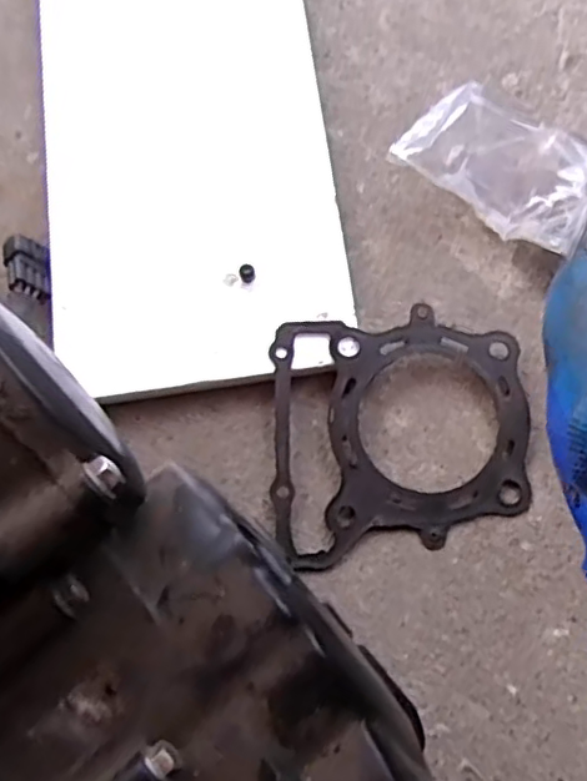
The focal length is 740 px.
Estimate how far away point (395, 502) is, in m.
0.414
